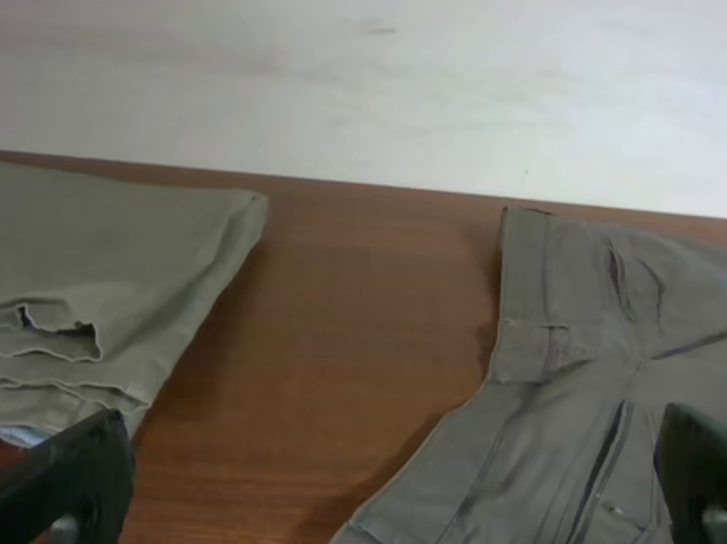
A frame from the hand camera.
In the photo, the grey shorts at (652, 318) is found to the right of the gripper.
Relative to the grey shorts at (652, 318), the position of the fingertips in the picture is lower.
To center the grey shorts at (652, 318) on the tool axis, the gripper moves 0.210 metres right and 0.181 metres down.
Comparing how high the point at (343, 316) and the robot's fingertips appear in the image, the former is higher.
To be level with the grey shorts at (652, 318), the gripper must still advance 0.308 metres.
